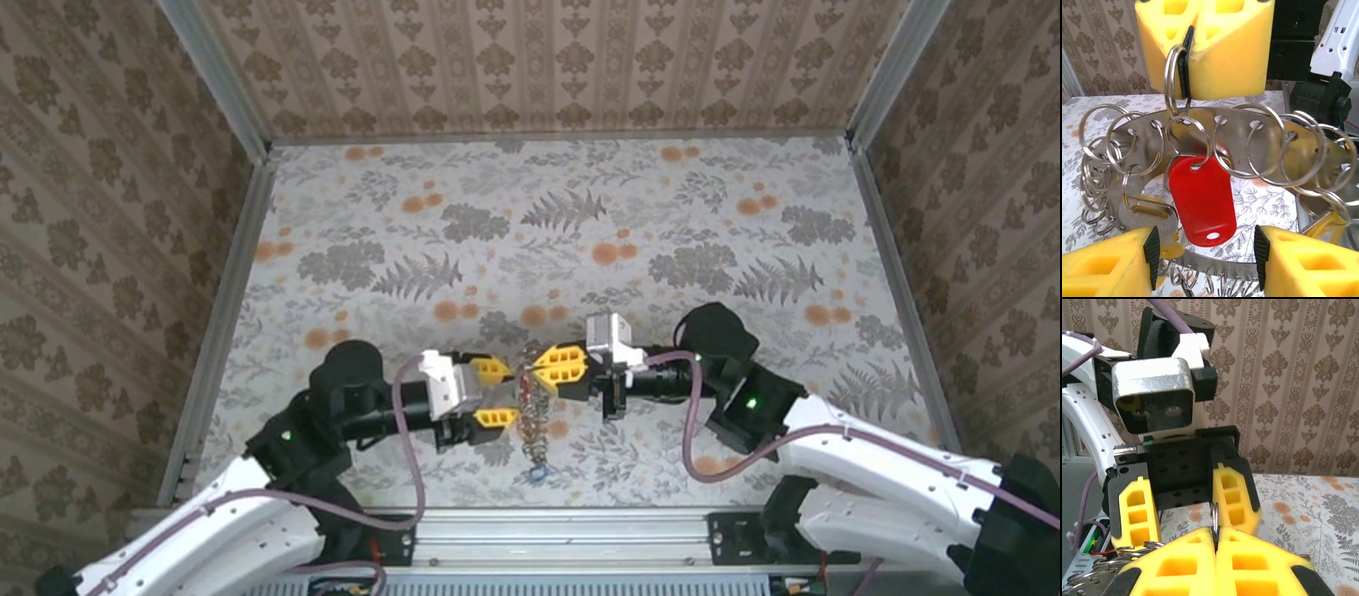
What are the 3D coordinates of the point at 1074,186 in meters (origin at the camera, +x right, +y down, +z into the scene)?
(-0.271, 0.076, 0.468)

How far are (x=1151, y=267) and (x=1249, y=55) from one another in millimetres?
80

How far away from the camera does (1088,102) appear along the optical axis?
0.770 metres

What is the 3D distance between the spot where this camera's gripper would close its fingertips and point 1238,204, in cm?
31.0

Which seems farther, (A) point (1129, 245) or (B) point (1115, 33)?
(B) point (1115, 33)

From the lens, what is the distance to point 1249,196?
405mm

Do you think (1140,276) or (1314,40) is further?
(1314,40)

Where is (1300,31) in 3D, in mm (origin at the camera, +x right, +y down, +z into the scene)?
(49, -64, 133)

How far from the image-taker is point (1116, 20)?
69.3 centimetres

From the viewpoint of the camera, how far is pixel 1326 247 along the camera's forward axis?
71 mm

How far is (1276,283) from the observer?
0.069 m

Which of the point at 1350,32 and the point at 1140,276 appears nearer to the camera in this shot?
the point at 1140,276

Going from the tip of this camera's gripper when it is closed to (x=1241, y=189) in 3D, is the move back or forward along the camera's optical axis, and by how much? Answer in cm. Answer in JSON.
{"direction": "forward", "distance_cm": 32.4}

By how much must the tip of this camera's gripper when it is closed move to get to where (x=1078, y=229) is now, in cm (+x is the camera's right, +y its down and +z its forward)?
(-21.6, 9.9, 29.3)

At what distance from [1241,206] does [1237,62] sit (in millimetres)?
335

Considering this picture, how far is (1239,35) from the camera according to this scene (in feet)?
0.250

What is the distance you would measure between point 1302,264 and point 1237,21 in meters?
0.077

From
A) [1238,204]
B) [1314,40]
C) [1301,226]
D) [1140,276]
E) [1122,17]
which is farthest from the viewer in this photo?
[1122,17]

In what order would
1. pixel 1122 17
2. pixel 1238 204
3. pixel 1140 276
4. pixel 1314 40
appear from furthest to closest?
1. pixel 1122 17
2. pixel 1238 204
3. pixel 1314 40
4. pixel 1140 276

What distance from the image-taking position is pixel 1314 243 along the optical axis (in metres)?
0.073

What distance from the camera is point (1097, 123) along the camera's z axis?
0.656 metres

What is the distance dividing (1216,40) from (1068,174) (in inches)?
20.81

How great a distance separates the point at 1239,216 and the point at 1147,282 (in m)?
0.312

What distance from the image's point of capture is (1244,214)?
37.9 centimetres

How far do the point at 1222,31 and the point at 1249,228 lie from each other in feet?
1.074

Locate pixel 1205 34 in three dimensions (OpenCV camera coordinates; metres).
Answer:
(-0.002, -0.036, 0.076)

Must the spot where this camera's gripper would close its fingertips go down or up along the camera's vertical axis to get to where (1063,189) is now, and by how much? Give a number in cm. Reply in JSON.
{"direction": "down", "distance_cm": 4.6}
